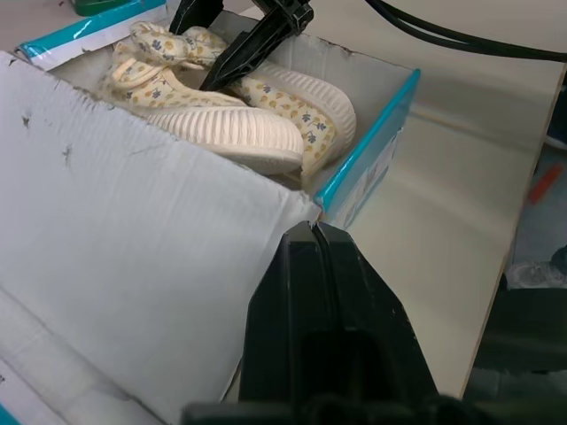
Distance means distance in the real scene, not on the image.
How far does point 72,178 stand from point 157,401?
0.307 ft

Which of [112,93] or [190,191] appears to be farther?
[112,93]

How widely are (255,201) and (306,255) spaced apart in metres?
0.039

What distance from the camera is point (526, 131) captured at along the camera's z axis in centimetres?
31.9

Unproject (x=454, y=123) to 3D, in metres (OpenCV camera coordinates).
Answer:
(0.158, -0.084, 0.320)

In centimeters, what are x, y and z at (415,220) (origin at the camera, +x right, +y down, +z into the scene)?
(9.3, 0.5, 24.9)

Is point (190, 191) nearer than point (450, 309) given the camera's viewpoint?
Yes

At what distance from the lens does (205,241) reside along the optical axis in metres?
0.115

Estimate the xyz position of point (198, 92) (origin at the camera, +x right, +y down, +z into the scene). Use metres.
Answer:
(-0.051, -0.072, 0.207)

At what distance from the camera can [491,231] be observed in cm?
24.5

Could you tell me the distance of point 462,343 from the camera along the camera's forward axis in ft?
0.650

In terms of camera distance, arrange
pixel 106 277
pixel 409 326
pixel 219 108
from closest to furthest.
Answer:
1. pixel 409 326
2. pixel 106 277
3. pixel 219 108

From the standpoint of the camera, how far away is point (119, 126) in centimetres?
12.7

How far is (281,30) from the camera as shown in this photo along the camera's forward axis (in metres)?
0.217

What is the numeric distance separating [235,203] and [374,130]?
10.4 centimetres

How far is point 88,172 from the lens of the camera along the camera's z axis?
5.32 inches

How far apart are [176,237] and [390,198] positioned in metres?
0.183

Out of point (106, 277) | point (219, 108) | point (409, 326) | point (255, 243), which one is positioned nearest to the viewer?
point (409, 326)

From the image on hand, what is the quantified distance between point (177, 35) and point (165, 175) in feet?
0.492

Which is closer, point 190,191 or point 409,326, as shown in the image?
point 409,326

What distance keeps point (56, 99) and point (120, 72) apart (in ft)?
0.251

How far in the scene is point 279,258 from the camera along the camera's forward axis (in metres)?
0.074

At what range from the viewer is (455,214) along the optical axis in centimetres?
25.3
